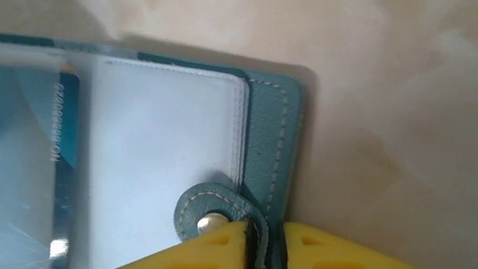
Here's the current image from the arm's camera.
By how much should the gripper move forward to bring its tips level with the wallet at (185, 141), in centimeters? 2.3cm.
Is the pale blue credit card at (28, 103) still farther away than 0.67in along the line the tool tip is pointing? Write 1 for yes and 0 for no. 1
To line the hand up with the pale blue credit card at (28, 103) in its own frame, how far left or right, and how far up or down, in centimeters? 7.7cm left and 2.5cm up.
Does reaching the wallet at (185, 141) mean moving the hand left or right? Left.
